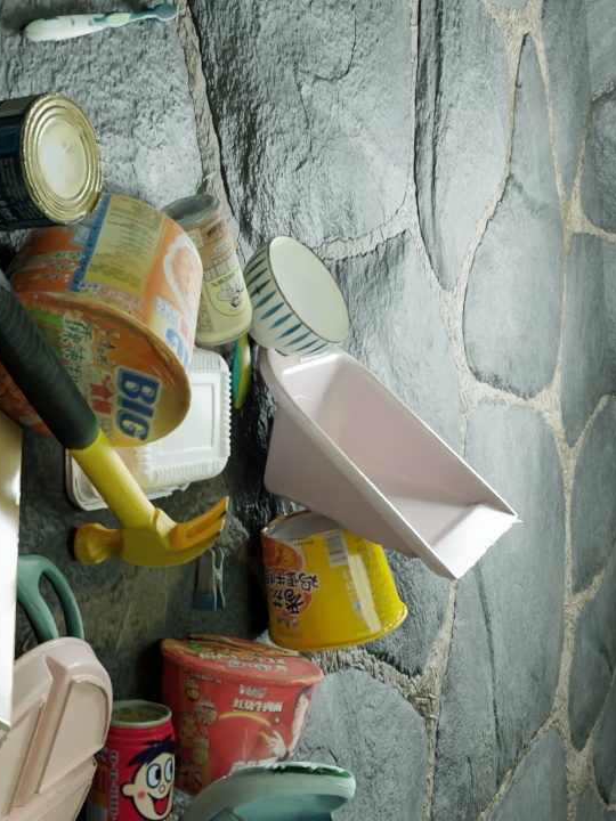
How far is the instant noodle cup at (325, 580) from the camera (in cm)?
102.4
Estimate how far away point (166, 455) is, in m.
0.795
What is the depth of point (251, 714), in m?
0.817
